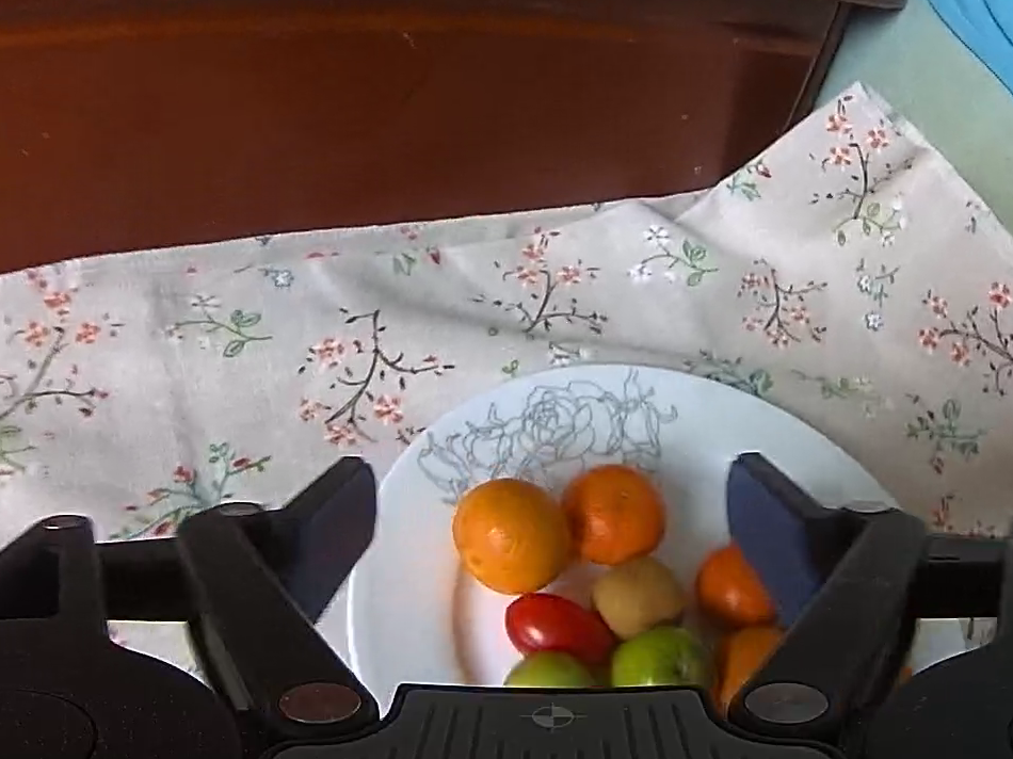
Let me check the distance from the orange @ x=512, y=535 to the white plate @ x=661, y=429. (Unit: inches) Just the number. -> 3.7
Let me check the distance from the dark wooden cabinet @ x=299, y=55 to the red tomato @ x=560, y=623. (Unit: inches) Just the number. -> 7.8
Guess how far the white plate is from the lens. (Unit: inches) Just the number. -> 11.2
